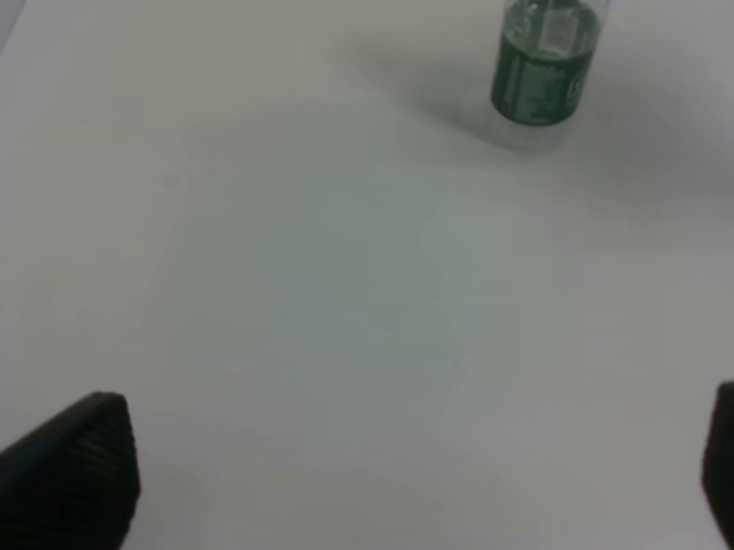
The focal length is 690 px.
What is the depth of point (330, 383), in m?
0.329
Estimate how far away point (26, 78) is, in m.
0.438
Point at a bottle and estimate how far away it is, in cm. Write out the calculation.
Location: (547, 60)
Edges: (497, 62), (585, 77)
Apparent size = sqrt((585 - 497)^2 + (77 - 62)^2) = 89 px
Real size: about 4.8 cm
Distance from the camera = focal length * real size / apparent size = 690 * 4.8 / 89 = 37.2 cm
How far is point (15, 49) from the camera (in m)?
0.452
